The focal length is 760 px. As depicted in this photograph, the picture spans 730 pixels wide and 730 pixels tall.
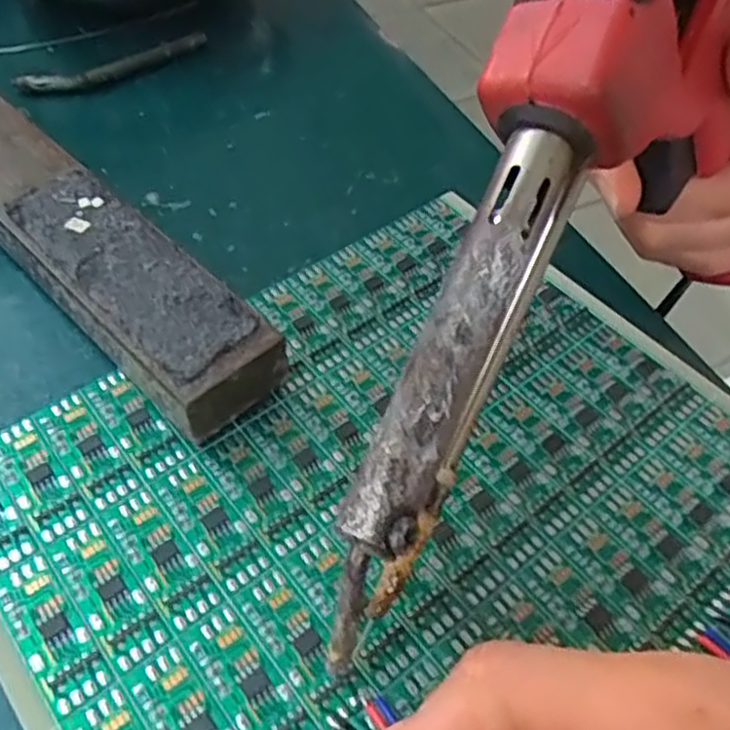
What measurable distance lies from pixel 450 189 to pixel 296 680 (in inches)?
5.93

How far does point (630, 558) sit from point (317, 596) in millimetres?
67

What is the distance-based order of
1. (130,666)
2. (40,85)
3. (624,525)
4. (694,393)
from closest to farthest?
(130,666) < (624,525) < (694,393) < (40,85)

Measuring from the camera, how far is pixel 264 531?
0.538 ft

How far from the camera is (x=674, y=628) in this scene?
0.511 feet

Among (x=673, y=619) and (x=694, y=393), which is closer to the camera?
(x=673, y=619)

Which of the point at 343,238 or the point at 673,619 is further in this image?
the point at 343,238

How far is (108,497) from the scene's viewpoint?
0.550ft

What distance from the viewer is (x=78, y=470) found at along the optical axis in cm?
17.1

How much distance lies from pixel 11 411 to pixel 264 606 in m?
0.078

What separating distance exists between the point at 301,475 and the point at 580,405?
0.071 metres

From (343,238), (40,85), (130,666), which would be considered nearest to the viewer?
(130,666)

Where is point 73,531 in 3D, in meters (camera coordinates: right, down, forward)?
(-0.062, 0.035, 0.162)

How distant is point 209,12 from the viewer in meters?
0.301

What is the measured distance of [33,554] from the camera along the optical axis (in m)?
0.159

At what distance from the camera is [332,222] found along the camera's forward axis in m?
0.226

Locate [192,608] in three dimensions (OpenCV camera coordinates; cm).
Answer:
(-3.4, 4.8, 15.4)

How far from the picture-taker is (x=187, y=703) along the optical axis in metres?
0.143

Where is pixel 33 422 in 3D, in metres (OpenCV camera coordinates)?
(-0.077, 0.013, 0.178)

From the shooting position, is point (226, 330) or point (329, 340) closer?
point (226, 330)

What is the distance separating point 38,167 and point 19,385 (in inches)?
2.52

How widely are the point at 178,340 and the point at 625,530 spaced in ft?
0.350

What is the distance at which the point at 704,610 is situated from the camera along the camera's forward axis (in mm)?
158
